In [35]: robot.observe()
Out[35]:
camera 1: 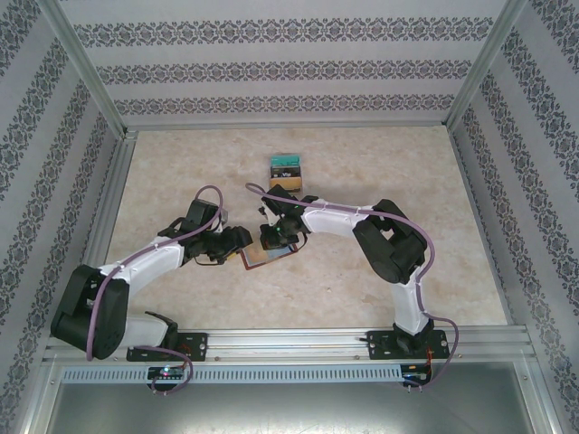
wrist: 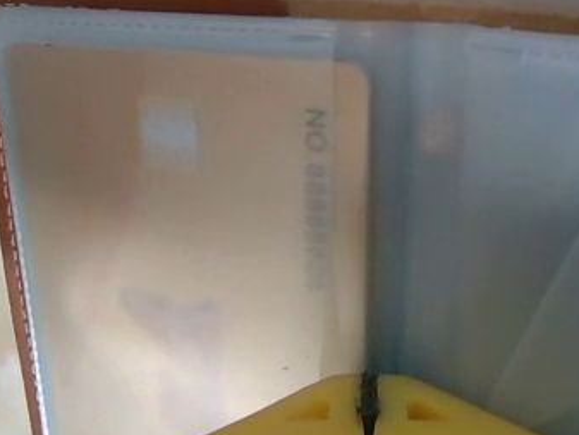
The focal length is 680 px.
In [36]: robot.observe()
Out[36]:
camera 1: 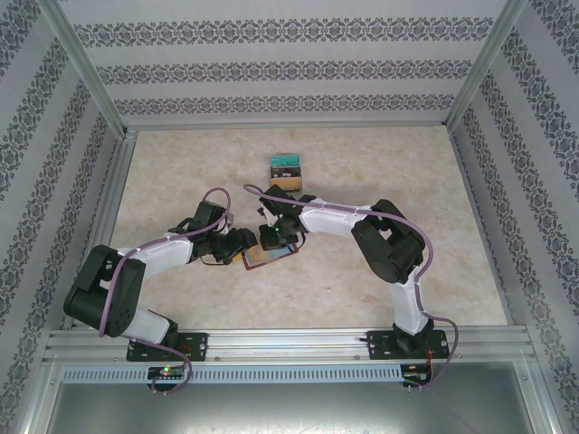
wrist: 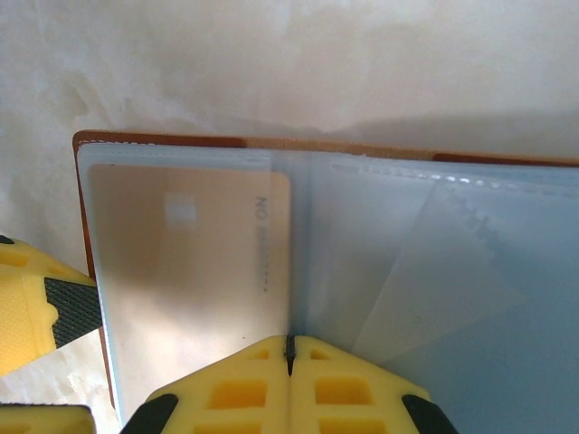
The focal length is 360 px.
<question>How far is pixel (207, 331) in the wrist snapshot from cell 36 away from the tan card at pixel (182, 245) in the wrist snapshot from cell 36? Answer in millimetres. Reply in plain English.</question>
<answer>Looks like 25mm.</answer>
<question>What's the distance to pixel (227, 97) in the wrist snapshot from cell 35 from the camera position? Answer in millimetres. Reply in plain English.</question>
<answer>About 87mm from the camera.</answer>
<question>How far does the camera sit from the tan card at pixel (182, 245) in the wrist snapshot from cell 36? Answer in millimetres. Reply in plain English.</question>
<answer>The depth is 91mm.</answer>
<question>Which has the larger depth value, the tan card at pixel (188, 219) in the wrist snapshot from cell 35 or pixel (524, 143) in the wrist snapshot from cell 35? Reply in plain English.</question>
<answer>The tan card at pixel (188, 219) in the wrist snapshot from cell 35, by depth.</answer>
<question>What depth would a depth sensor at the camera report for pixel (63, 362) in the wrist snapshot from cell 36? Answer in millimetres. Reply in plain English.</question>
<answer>I'd say 152mm.</answer>
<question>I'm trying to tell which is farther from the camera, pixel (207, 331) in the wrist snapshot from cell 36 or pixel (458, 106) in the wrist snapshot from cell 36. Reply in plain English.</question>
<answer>Looks like pixel (207, 331) in the wrist snapshot from cell 36.</answer>
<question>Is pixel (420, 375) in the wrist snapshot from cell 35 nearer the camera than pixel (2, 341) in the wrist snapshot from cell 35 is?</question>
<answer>Yes</answer>
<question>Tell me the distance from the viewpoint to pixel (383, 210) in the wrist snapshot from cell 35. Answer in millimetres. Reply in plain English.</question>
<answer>Estimated at 85mm.</answer>
